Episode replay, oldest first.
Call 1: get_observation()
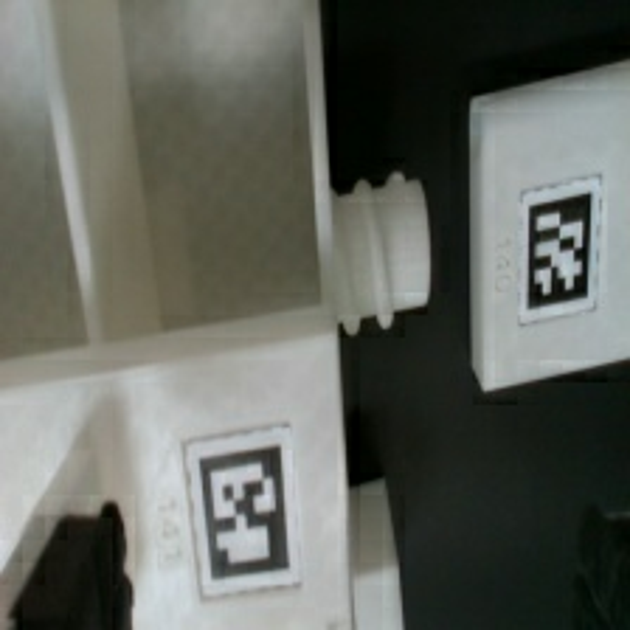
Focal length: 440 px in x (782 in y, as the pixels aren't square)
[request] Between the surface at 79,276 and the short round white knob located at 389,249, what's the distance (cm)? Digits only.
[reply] 7.9
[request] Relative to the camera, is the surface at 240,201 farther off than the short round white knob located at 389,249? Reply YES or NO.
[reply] YES
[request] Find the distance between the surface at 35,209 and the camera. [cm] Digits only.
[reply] 14.8
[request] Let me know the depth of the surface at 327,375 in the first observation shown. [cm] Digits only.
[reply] 10.1
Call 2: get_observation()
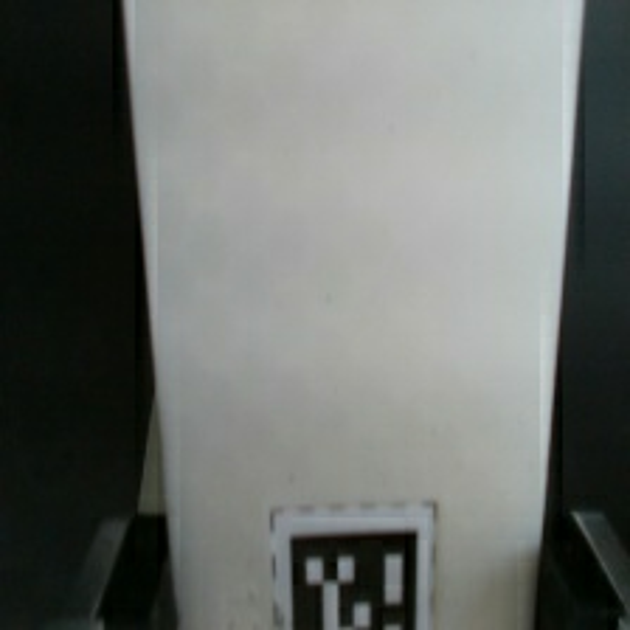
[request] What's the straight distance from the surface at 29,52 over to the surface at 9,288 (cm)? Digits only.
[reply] 6.2
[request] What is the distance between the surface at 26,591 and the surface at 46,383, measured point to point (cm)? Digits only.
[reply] 6.7
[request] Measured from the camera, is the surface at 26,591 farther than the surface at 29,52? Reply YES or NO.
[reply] YES
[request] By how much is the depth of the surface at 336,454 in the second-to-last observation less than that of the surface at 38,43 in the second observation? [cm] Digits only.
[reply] 8.8
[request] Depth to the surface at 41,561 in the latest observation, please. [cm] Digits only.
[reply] 23.0
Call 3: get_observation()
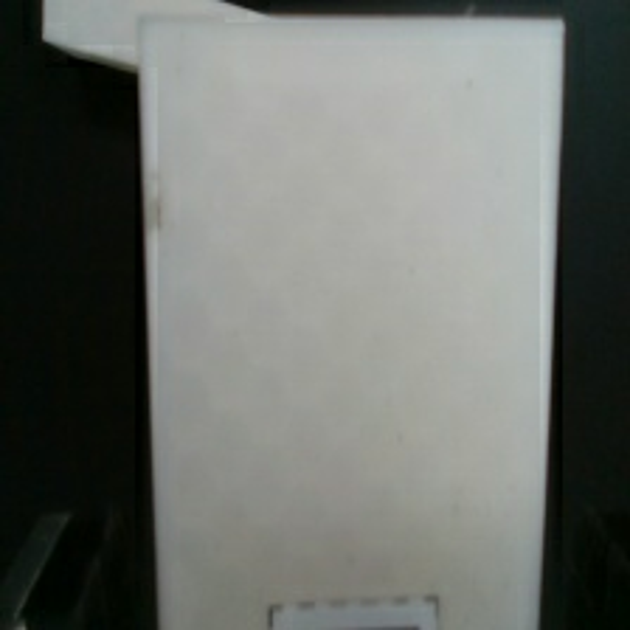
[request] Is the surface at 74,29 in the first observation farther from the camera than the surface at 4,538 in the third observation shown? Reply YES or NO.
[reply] NO
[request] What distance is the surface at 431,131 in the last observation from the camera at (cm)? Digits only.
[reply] 6.0
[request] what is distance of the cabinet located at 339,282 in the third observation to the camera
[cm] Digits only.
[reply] 6.2
